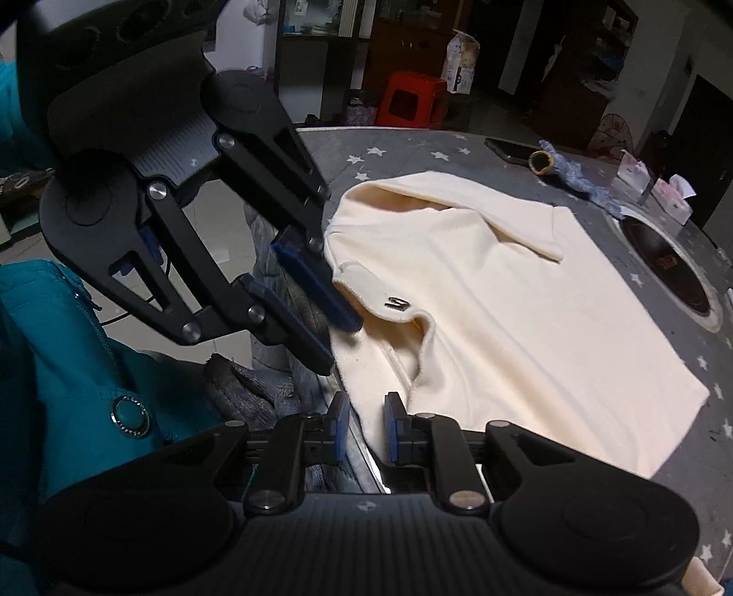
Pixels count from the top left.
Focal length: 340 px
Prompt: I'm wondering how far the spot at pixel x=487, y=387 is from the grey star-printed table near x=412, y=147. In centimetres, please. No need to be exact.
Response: 35

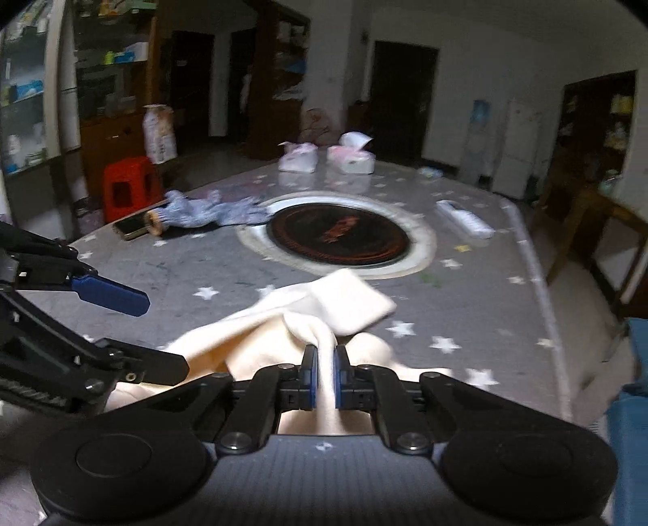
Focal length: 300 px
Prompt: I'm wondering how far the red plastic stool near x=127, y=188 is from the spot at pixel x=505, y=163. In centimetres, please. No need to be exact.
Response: 440

